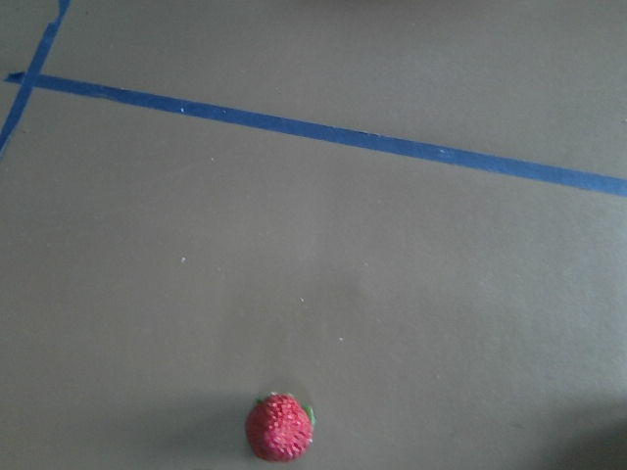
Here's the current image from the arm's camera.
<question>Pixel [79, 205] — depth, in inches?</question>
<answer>11.0</answer>
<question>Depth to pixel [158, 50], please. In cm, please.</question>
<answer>30.4</answer>
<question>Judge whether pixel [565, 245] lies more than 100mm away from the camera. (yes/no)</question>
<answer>Yes</answer>
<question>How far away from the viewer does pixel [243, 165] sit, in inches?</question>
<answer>10.9</answer>
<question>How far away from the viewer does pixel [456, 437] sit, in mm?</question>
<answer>229</answer>
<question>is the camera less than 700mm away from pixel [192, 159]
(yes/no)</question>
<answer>Yes</answer>
